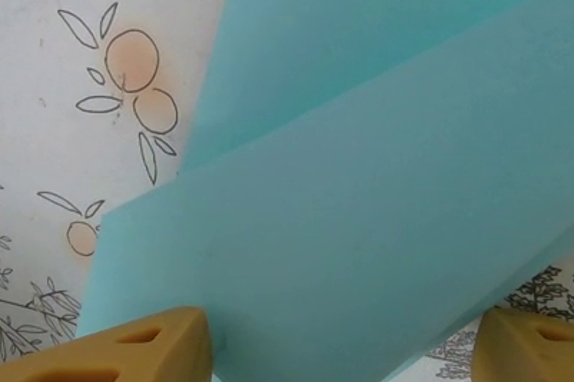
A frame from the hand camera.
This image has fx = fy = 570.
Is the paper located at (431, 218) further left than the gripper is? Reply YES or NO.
NO
